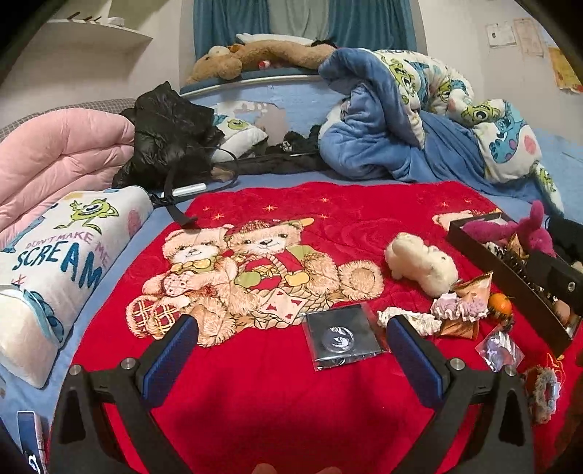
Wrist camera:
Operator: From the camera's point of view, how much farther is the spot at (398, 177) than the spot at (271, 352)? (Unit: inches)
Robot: 20.6
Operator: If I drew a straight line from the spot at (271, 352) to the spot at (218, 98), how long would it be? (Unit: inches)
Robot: 51.5
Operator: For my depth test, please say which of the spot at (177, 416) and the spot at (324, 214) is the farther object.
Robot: spot at (324, 214)
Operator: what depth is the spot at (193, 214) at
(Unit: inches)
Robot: 20.2
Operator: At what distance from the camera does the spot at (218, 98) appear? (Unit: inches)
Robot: 39.5
